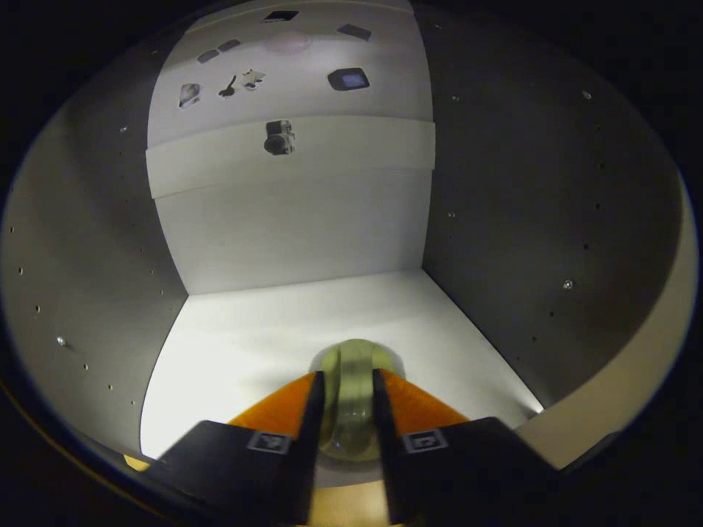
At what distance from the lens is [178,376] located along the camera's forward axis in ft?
0.53

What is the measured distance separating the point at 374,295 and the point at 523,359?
202 millimetres

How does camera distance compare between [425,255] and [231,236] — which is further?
[425,255]

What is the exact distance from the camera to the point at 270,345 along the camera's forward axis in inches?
8.60

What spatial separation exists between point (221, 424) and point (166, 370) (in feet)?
0.62

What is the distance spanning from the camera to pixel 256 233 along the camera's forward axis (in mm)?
269

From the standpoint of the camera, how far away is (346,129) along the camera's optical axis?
0.755ft

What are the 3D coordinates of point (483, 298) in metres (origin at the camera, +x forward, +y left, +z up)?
(0.216, -0.139, -0.042)

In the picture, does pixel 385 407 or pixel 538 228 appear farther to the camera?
pixel 538 228

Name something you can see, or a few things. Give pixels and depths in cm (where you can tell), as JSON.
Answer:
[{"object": "cabinet", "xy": [289, 219], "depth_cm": 27.0}, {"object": "greenish roll", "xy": [354, 366]}]

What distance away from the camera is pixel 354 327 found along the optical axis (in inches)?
9.67

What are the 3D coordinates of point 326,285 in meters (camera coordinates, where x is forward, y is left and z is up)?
(0.324, 0.035, -0.034)

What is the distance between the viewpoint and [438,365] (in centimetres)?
19.1

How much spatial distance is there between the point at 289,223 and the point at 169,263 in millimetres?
177

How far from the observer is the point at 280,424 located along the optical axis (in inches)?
2.85

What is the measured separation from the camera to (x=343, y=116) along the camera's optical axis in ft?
0.73

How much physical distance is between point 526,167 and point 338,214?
0.22m

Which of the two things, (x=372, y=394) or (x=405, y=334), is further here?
(x=405, y=334)
